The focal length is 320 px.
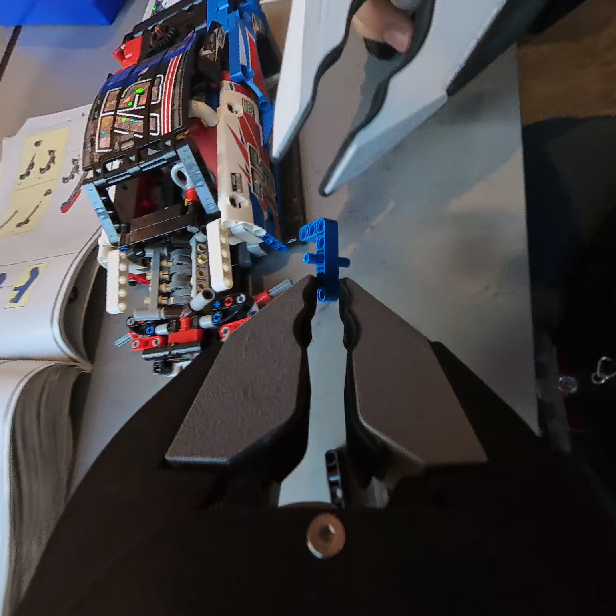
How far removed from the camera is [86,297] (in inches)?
9.87

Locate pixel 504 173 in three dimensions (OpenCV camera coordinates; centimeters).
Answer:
(10.8, -7.3, 16.9)

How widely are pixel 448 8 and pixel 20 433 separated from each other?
0.308m

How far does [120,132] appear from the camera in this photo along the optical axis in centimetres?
18.8

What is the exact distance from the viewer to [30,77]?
1.369 feet

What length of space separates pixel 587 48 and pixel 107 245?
126.4 centimetres

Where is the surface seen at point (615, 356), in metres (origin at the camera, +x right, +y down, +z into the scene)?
(0.142, 0.023, 0.138)

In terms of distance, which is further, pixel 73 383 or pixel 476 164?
pixel 73 383

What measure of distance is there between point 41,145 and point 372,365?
443 millimetres

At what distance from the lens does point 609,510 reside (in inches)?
5.40

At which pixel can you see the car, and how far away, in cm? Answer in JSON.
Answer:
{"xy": [190, 176], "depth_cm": 17.4}

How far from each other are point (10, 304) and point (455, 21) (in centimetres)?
32.3

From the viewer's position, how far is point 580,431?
5.63 inches

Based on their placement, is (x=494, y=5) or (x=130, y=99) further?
(x=130, y=99)

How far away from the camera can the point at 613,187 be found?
218mm

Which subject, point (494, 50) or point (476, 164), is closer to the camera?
point (494, 50)

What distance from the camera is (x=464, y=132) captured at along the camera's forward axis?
18.4cm

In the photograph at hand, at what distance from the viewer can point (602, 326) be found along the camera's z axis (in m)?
0.148
